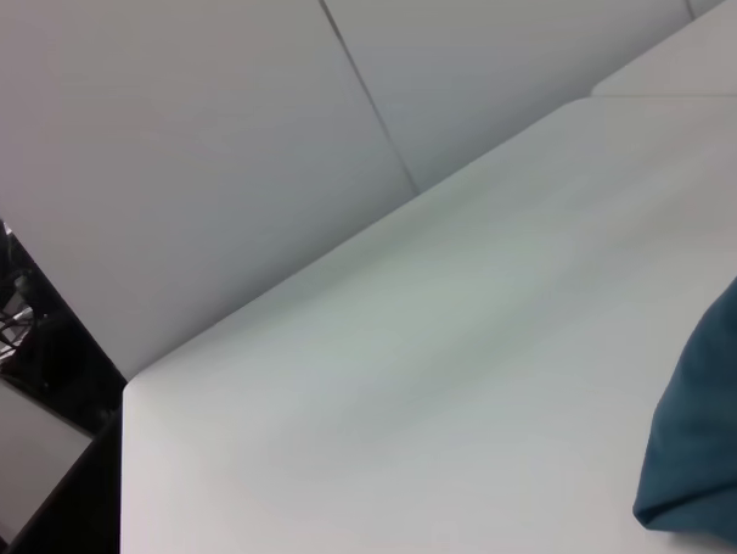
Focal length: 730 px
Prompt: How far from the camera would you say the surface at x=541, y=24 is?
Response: Close to 91.2 centimetres.

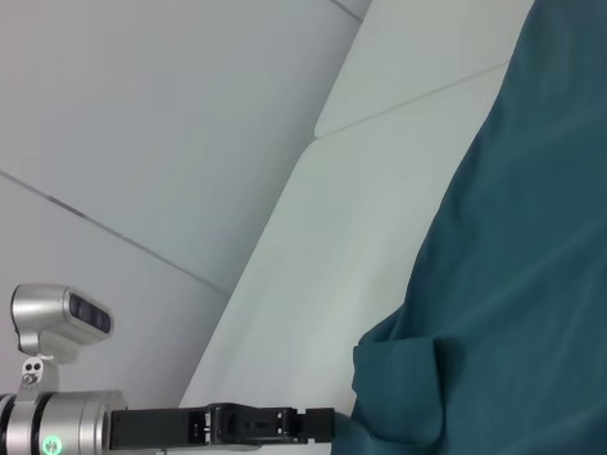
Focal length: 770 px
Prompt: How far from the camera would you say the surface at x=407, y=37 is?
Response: Close to 86.4 centimetres.

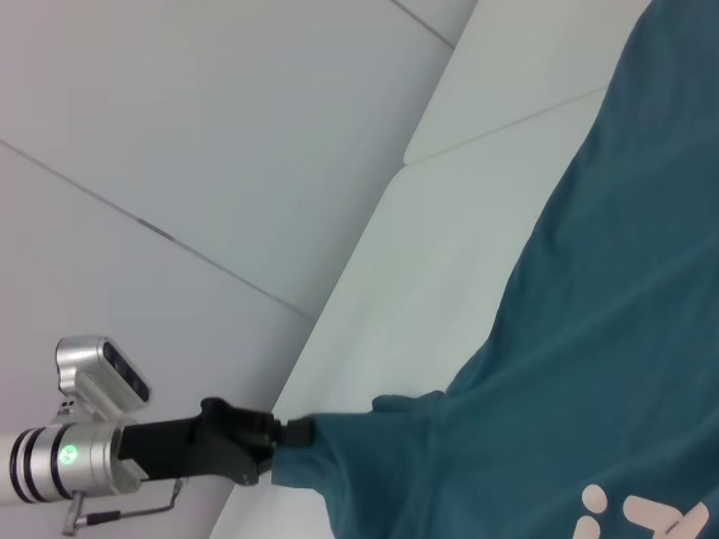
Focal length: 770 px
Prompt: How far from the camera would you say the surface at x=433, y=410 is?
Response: Close to 53.5 centimetres.

